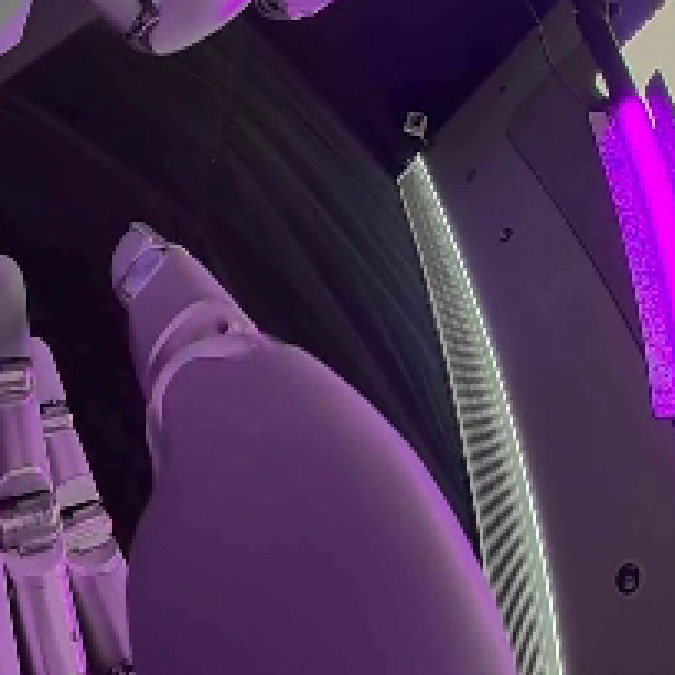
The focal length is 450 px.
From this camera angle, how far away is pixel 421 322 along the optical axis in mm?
2380

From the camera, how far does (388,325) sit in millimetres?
1821

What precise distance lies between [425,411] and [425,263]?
1.256 metres

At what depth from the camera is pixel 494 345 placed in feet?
7.518

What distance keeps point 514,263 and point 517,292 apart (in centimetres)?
15.1

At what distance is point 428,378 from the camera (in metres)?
2.059

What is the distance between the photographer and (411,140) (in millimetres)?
3293

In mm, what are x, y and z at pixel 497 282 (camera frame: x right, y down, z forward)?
(869, -242, 2418)

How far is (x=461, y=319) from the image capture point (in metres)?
2.524

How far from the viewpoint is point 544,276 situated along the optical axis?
2.200 meters

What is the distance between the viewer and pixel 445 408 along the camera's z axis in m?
2.138

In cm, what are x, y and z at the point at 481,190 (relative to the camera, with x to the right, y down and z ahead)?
(90.1, -71.2, 273.1)

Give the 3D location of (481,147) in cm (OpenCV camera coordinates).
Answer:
(96.2, -96.4, 284.5)

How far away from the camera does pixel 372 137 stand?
10.576ft
